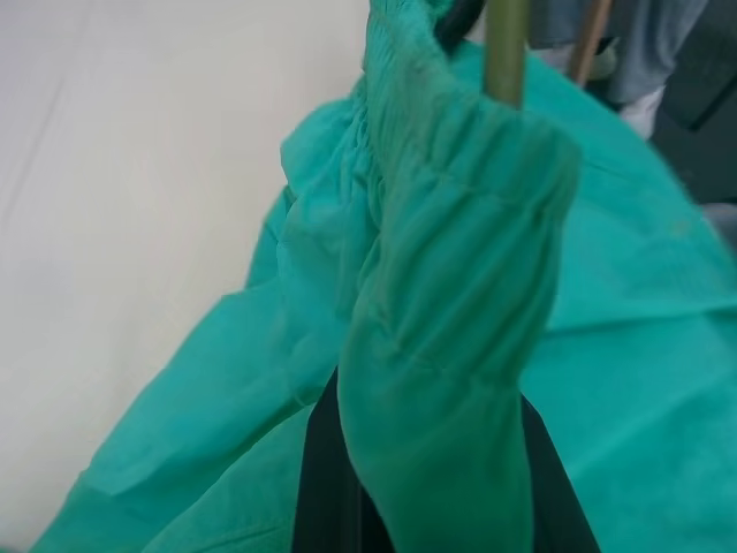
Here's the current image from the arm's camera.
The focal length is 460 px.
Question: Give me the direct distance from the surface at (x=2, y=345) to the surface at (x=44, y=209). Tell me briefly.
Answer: distance from the surface at (x=2, y=345) to the surface at (x=44, y=209) is roughly 0.101 metres

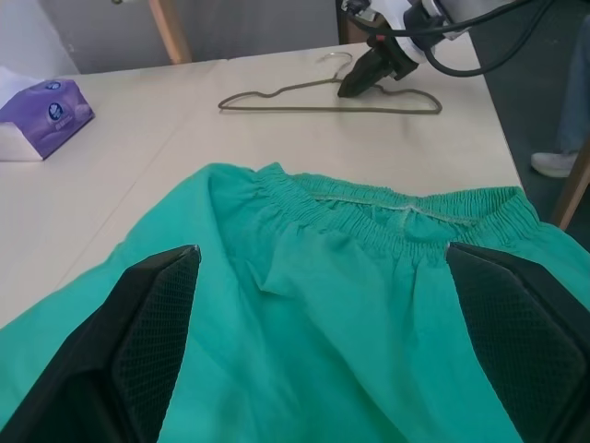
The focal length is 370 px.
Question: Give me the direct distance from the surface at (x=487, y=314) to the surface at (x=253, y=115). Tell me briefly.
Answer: distance from the surface at (x=487, y=314) to the surface at (x=253, y=115) is roughly 0.412 metres

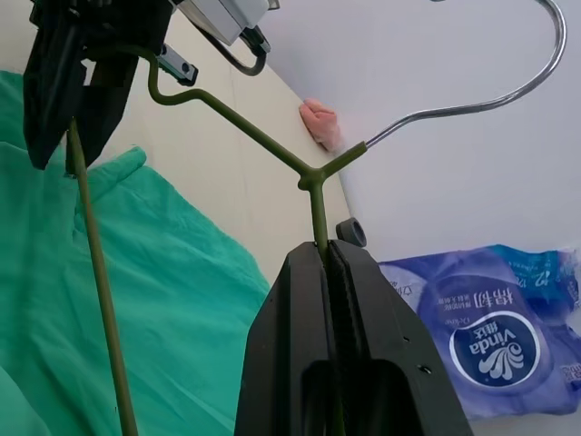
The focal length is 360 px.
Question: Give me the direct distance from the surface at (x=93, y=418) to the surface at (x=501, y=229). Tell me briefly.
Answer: distance from the surface at (x=93, y=418) to the surface at (x=501, y=229) is roughly 0.652 metres

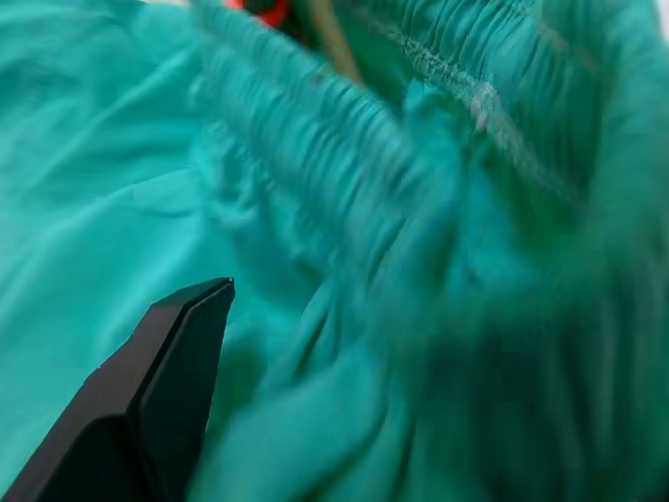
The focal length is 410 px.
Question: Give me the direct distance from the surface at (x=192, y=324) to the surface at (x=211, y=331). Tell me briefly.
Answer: distance from the surface at (x=192, y=324) to the surface at (x=211, y=331) is roughly 0.010 metres

